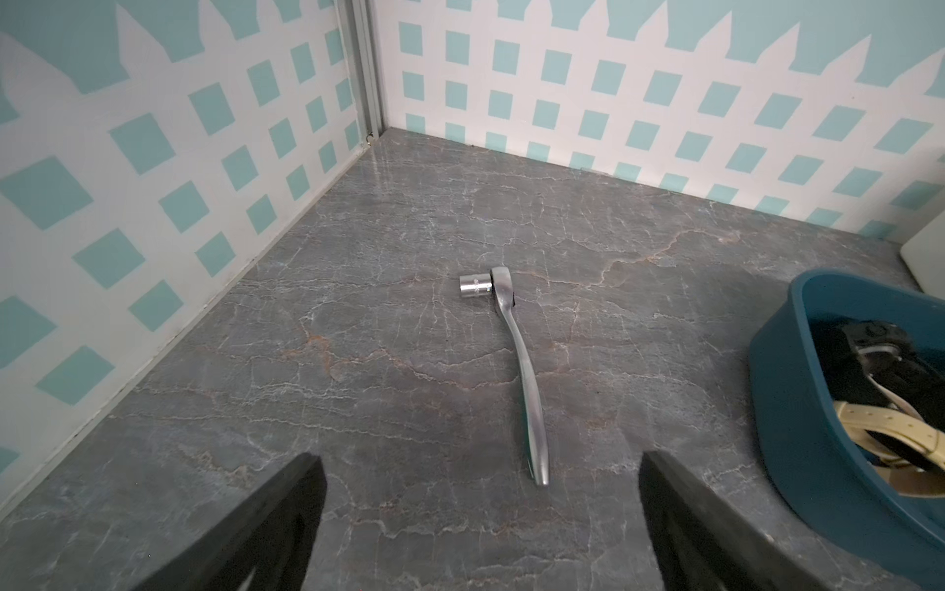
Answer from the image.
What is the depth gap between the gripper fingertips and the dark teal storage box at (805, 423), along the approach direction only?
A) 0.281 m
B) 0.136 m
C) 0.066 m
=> C)
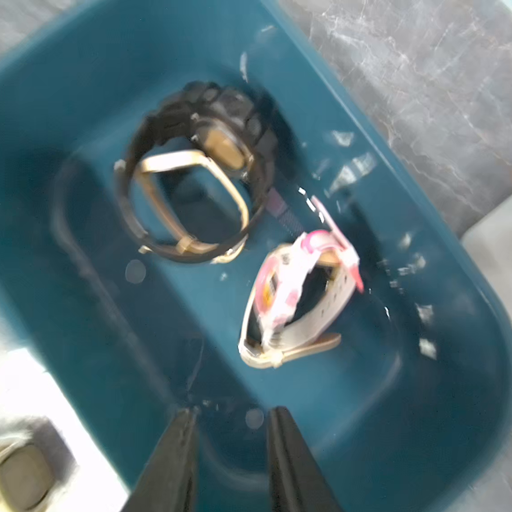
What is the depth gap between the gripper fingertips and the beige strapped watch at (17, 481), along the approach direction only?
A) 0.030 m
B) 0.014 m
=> A)
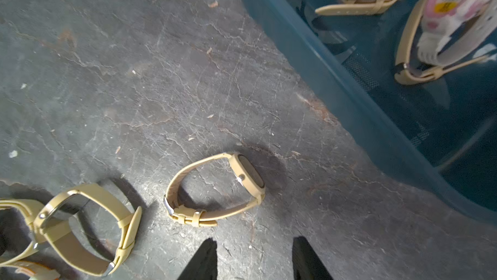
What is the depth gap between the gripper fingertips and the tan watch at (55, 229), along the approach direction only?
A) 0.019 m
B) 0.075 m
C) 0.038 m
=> C)
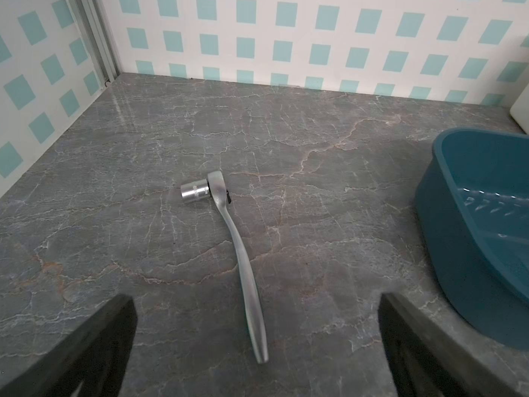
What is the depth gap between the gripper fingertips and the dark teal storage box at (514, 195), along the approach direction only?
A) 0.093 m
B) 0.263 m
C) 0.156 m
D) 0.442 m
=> C)
